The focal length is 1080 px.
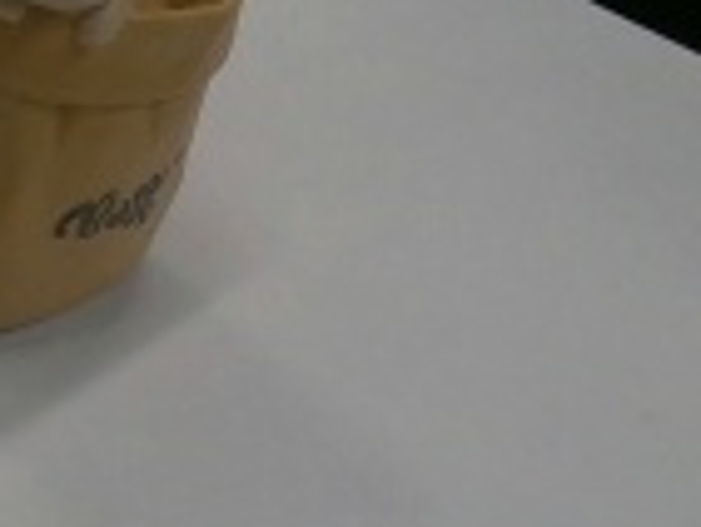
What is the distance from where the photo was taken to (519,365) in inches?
12.04

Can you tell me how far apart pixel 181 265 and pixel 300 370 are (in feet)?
0.14

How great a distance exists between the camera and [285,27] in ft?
1.41

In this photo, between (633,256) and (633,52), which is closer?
(633,256)

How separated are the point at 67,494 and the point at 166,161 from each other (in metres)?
0.08

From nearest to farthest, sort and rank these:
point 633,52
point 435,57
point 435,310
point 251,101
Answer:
point 435,310 < point 251,101 < point 435,57 < point 633,52

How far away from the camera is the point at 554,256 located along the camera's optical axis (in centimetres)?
36.3

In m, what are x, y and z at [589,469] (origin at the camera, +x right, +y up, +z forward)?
(0.056, -0.051, 0.281)

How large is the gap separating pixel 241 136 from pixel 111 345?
0.12 meters

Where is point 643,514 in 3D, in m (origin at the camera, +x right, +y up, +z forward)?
(0.067, -0.060, 0.277)

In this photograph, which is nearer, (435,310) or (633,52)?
(435,310)

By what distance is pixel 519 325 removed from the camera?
322mm

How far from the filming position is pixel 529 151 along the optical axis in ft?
1.38

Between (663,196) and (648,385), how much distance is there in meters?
0.12

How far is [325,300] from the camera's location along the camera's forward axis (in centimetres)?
29.2

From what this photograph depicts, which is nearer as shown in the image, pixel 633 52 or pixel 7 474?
pixel 7 474

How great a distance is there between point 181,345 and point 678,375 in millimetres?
154

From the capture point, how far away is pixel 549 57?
0.50m

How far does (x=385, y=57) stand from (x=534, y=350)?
16.7 cm

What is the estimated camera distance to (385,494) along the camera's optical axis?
0.24 meters

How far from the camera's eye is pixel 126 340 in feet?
0.81

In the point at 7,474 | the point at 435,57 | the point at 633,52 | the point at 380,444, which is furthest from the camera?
the point at 633,52

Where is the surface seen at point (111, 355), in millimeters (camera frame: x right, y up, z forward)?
(-54, -21, 241)
